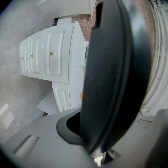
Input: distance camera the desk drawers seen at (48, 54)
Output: 26.0 cm
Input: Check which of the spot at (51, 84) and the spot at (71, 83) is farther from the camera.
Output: the spot at (51, 84)
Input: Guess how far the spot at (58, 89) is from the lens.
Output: 36.8 cm
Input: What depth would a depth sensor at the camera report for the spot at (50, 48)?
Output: 24.3 cm
